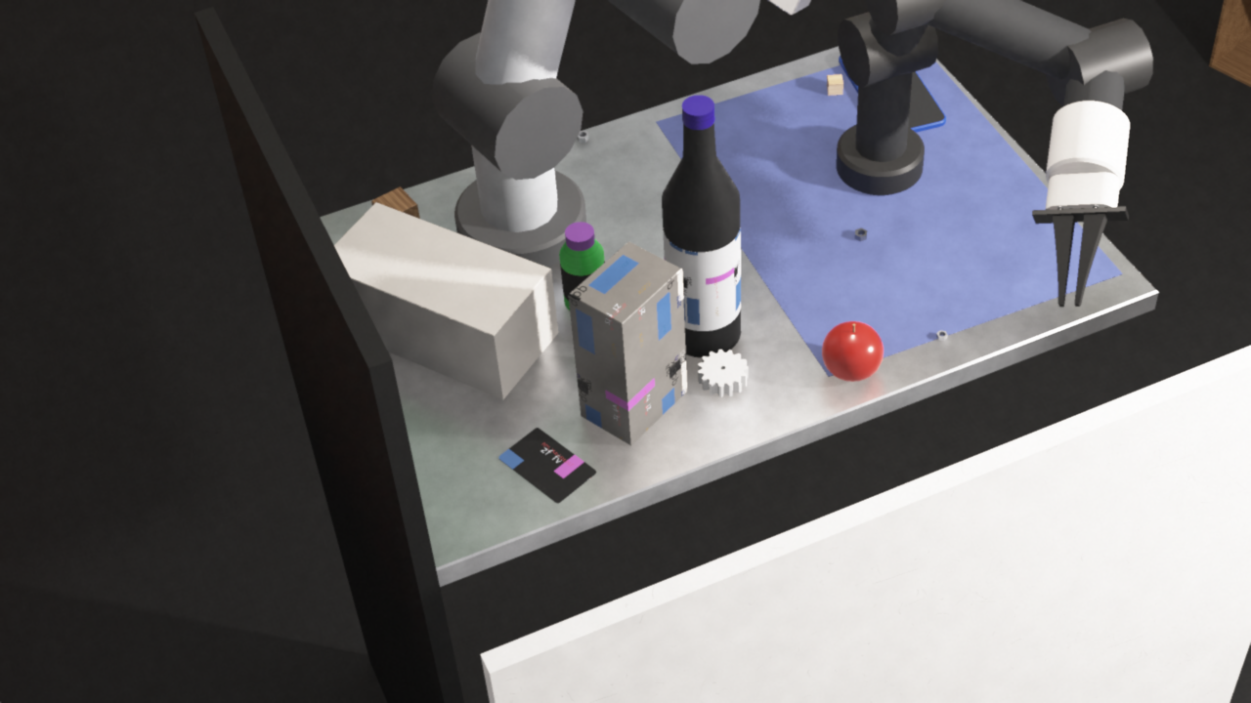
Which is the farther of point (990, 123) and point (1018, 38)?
point (990, 123)

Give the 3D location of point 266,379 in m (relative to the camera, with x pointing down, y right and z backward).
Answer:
(0.047, -0.601, -3.076)

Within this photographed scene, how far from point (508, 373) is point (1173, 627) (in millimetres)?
734

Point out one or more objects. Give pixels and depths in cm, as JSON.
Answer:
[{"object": "gear", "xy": [722, 373], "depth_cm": 184.7}, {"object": "card", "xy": [547, 465], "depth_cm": 179.7}]

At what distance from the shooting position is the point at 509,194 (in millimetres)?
1939

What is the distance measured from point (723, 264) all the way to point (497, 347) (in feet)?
0.774

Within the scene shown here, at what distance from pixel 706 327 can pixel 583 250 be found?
0.149 m

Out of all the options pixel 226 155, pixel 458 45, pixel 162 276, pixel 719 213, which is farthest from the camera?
pixel 226 155

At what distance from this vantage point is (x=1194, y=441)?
1658 mm

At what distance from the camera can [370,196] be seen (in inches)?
133.00

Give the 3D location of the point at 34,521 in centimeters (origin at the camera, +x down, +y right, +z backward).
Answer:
(26.8, -92.9, -289.1)

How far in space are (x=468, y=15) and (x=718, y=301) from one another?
206.0cm

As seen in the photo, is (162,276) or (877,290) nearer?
(877,290)

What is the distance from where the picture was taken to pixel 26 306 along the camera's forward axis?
3.226m

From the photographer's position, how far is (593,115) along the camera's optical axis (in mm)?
3505

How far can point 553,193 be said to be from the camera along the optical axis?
77.82 inches

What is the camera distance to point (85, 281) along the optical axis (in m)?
3.261

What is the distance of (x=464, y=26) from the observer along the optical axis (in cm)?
371.8
